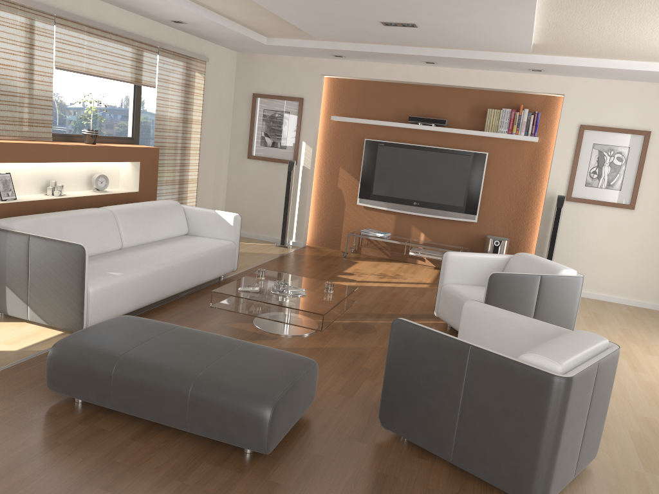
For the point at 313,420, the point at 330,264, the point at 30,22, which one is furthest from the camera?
the point at 330,264

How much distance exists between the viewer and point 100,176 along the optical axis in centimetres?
566

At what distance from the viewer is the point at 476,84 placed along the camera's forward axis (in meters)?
6.86

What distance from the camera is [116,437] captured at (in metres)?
2.74

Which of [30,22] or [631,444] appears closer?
[631,444]

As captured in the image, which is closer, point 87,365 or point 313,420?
point 87,365

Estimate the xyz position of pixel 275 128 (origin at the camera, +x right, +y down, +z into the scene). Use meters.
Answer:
(-0.73, -1.61, 7.73)

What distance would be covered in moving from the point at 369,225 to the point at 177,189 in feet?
8.44

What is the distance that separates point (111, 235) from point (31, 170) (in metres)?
0.97

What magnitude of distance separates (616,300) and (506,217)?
1597 millimetres

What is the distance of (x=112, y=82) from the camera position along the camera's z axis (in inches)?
233

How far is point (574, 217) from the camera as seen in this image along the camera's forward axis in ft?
22.1

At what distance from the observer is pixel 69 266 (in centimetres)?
377

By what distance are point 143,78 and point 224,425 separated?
175 inches

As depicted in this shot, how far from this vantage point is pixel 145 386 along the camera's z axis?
2763mm

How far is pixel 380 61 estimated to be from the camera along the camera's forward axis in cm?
708

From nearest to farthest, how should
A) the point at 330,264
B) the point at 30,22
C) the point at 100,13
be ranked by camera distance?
the point at 30,22, the point at 100,13, the point at 330,264

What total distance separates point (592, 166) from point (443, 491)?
16.8 feet

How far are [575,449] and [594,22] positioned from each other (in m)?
3.22

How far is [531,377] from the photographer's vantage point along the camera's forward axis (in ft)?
8.05

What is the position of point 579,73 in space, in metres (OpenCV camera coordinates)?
(2.72, -1.89, 6.21)

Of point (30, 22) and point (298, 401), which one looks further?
point (30, 22)

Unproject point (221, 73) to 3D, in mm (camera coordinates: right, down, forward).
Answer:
(-1411, -2278, 7468)
